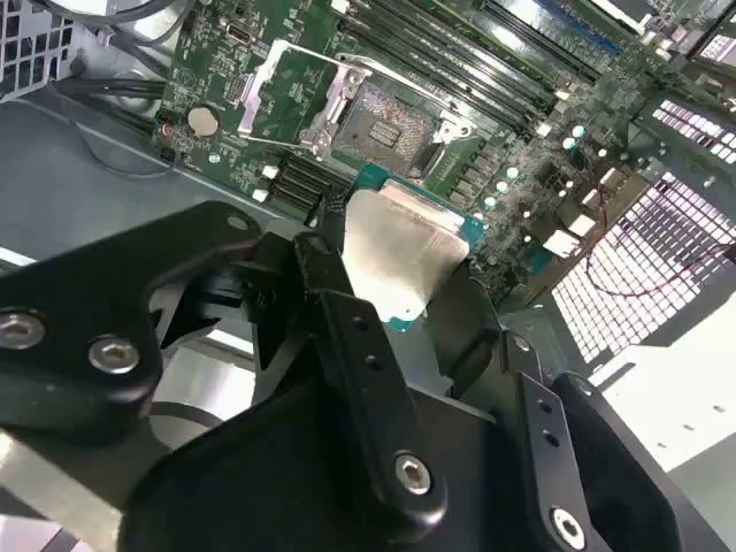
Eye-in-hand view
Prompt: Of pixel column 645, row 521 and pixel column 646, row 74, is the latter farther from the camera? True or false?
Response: True

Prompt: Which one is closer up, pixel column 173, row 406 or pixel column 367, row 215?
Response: Checking pixel column 173, row 406 against pixel column 367, row 215, the one with less depth is pixel column 367, row 215.

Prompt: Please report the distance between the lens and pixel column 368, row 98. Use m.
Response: From the lens, pixel column 368, row 98 is about 0.298 m away.

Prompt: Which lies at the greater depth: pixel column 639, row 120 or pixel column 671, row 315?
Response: Given pixel column 639, row 120 and pixel column 671, row 315, the farther one from the lens is pixel column 639, row 120.

